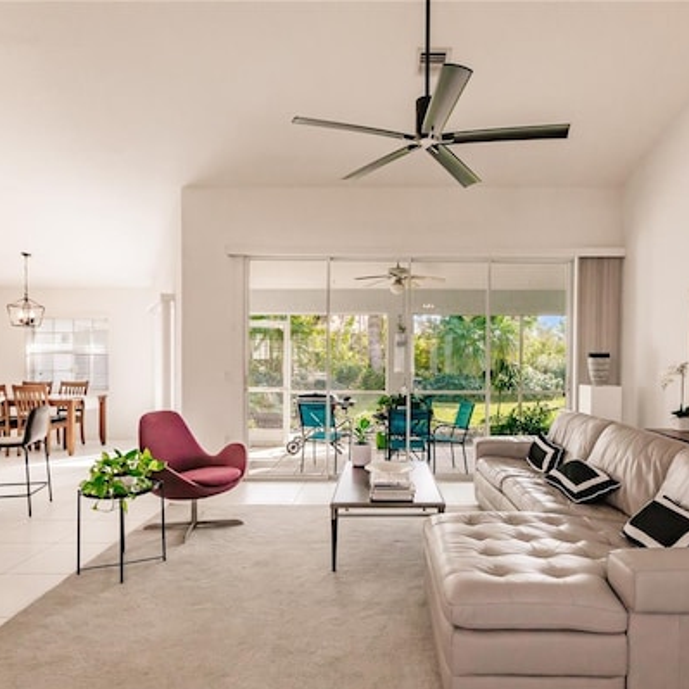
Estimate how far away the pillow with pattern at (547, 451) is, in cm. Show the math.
Edges: (530, 442), (560, 463)
Physical size ≈ 27.5 cm
Size in the image = √((560 - 530)² + (463 - 442)²) = 37 px
Focal length ≈ 580 px
Distance = focal length · physical size / size in the image = 580 · 27.5 / 37 = 431.1 cm
